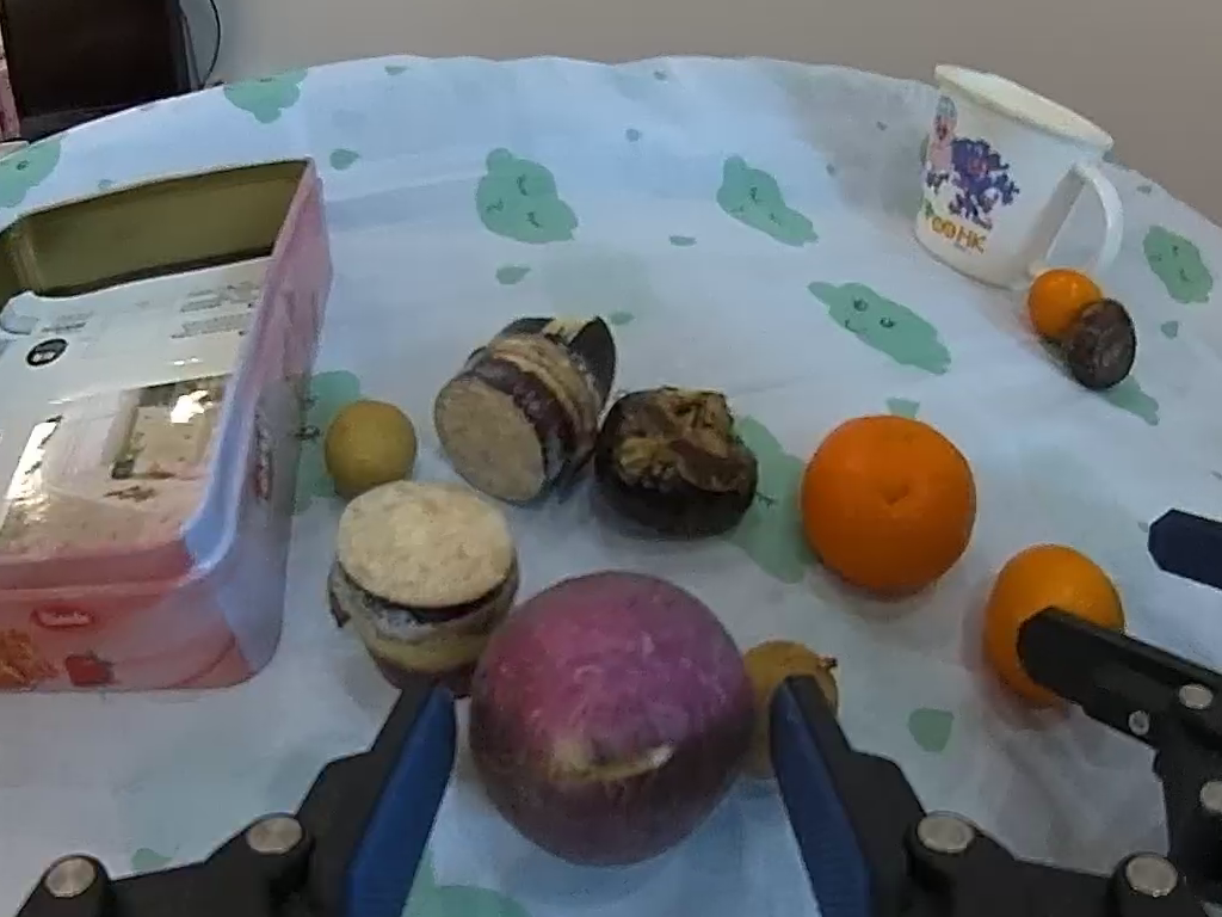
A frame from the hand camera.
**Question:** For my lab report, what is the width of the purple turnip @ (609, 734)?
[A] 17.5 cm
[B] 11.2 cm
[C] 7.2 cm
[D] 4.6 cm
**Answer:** D

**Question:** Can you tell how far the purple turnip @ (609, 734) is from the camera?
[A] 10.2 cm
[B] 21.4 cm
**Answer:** A

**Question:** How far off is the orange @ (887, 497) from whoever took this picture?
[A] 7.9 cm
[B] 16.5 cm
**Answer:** B

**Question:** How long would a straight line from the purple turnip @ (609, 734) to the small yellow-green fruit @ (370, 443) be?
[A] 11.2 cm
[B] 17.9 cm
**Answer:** A

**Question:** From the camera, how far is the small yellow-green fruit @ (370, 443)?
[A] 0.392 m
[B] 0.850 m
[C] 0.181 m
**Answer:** C

